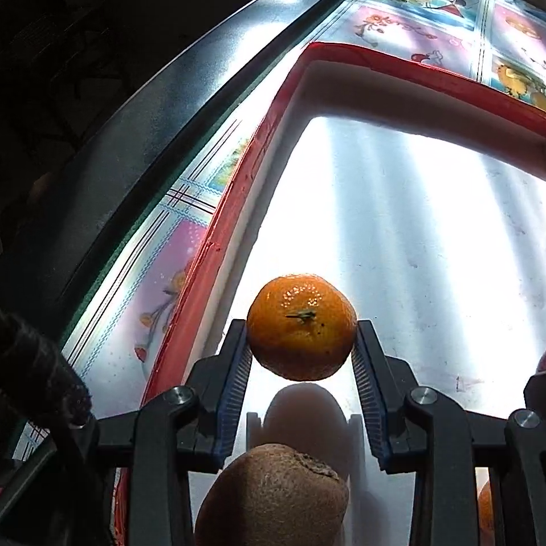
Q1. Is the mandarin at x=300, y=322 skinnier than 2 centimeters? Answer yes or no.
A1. No

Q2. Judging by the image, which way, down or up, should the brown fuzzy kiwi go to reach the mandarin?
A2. Up

